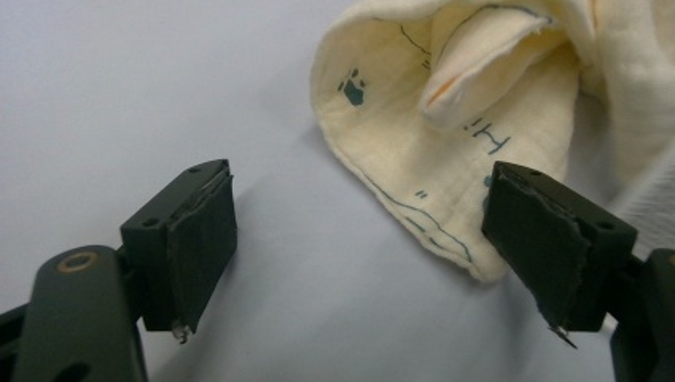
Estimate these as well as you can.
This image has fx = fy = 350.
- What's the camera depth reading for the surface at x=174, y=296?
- 2.5in
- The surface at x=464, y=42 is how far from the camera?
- 3.6in
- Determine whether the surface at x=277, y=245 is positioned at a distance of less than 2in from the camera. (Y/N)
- N
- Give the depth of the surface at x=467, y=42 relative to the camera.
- 3.5in
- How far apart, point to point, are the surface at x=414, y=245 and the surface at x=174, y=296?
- 2.6in
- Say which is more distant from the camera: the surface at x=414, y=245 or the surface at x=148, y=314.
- the surface at x=414, y=245
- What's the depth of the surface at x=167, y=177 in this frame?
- 4.3in
